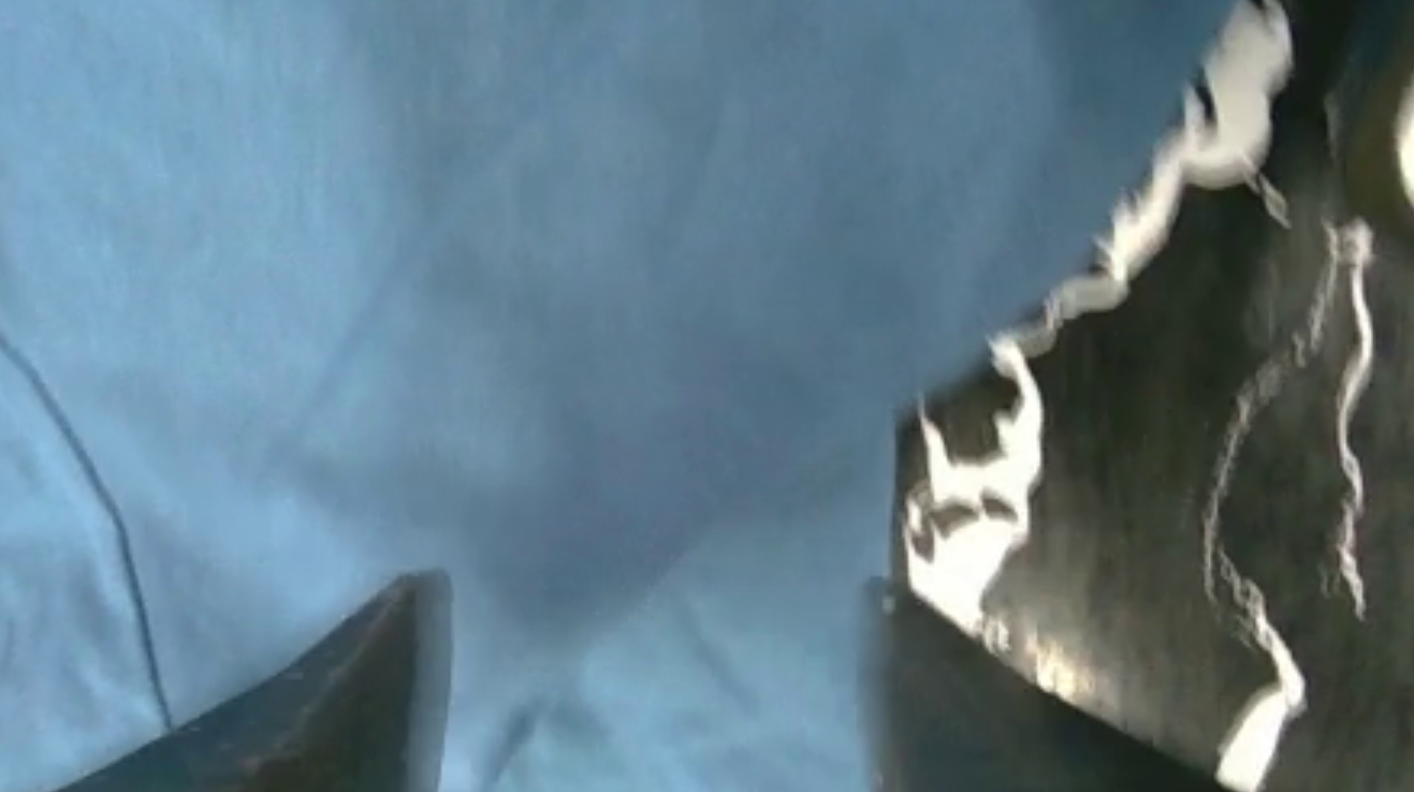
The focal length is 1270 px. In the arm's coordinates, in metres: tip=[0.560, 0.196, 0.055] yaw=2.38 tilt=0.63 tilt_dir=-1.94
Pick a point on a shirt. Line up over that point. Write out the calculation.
Shirt: at (426, 146)
Spot straight below the gripper: (720, 508)
Offset right in the image ≈ -0.043 m
Offset up in the image ≈ 0.051 m
Image right, in the arm's axes = (cos(yaw), sin(yaw)) = (cos(2.38), sin(2.38)) = (-0.724, 0.690)
Image up, in the arm's axes = (-sin(yaw), cos(yaw)) = (-0.690, -0.724)
Move = offset right × image right + offset up × image up = -0.043 × (-0.724, 0.690) + 0.051 × (-0.690, -0.724) = (-0.004, -0.067) m
Target = tip + move = (0.560, 0.196) + (-0.004, -0.067) = (0.556, 0.129) m
Length of the move = √((-0.004)² + (-0.067)²) = 0.067 m
Lined up before moving (within 0.02 m)? 0.067 ≥ 0.02, so no
